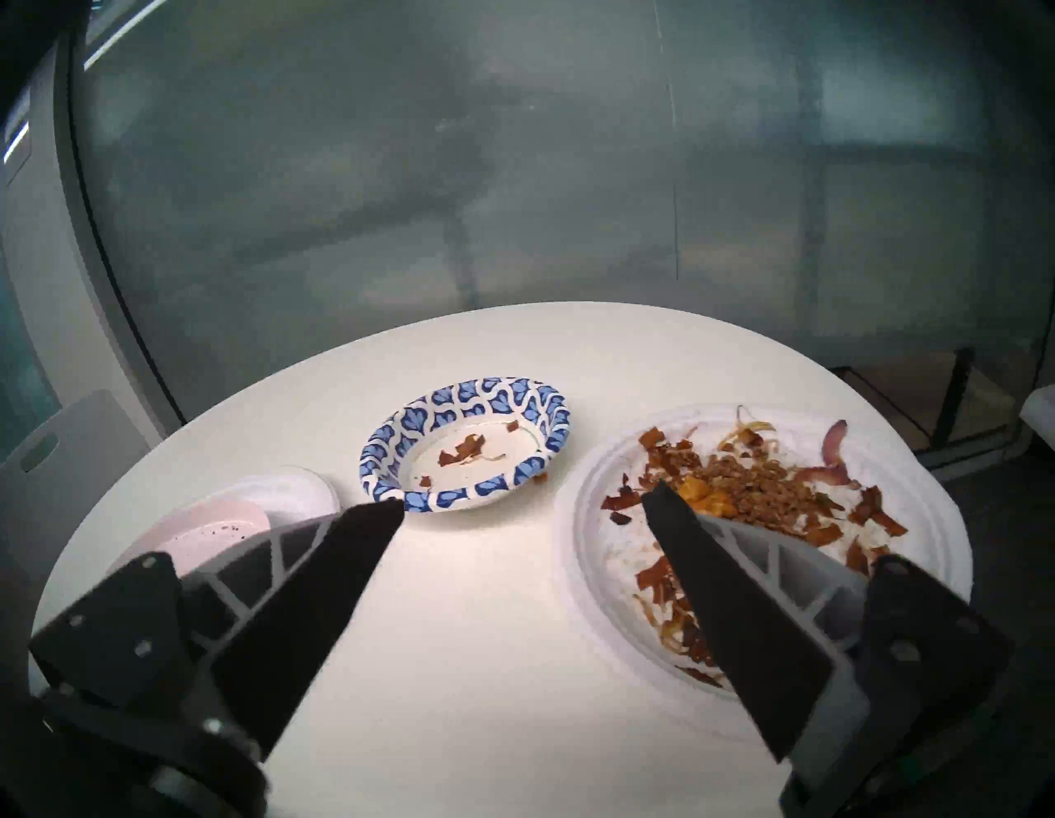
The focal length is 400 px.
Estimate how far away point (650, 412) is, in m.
0.38
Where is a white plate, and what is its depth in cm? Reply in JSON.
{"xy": [602, 555], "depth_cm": 25.1}
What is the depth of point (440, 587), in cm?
25.4
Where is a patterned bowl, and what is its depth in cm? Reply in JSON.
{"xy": [521, 416], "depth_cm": 39.1}
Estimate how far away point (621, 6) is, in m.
0.56
